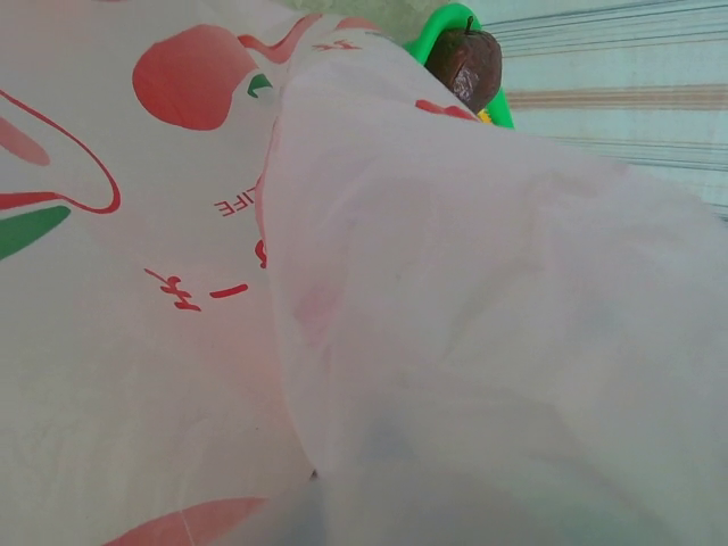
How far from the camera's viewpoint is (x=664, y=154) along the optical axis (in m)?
0.651

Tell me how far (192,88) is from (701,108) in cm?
64.8

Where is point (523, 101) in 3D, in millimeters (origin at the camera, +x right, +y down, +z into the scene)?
(254, -260, 681)

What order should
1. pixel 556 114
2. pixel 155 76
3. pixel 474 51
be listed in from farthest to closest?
pixel 556 114
pixel 474 51
pixel 155 76

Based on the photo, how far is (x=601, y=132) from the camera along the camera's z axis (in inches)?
26.32

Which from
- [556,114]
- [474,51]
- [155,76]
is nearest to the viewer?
[155,76]

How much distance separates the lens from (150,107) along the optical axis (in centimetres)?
16.5

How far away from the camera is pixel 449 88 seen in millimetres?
379

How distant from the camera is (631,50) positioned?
20.86 inches

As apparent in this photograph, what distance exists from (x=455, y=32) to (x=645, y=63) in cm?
31.9

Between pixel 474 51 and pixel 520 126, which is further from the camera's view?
pixel 520 126

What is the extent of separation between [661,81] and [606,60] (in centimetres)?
7.1

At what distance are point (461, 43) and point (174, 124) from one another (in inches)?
11.29

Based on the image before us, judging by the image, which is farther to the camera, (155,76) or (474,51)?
(474,51)

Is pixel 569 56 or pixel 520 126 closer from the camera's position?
pixel 569 56

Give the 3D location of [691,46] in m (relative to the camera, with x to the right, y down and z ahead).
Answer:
(0.374, -0.252, 0.495)

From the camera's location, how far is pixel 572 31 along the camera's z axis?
54.0cm

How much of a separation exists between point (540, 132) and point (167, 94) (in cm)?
68.8

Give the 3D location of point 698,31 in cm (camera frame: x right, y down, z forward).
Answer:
(36.9, -25.9, 47.7)

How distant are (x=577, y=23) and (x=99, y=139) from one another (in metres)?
0.573

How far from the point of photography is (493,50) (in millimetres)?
371

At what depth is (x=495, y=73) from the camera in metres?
0.378

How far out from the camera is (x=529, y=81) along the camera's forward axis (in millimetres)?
639
